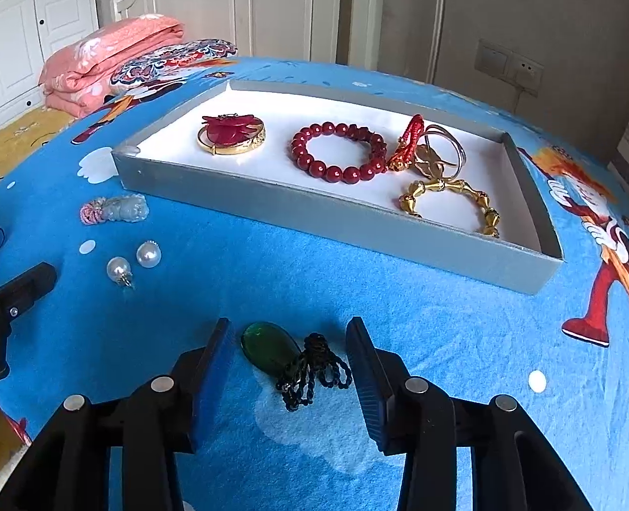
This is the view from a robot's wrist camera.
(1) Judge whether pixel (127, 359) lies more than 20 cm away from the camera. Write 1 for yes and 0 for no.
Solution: 0
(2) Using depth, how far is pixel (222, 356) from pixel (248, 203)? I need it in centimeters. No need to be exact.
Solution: 10 cm.
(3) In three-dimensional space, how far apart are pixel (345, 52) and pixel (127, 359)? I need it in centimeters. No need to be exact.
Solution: 89 cm.
